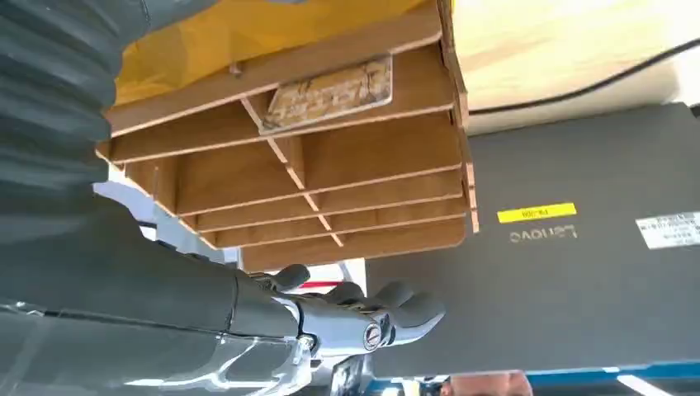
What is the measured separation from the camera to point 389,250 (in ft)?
0.904

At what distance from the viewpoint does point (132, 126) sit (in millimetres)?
189

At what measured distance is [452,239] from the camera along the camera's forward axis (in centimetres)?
26.1
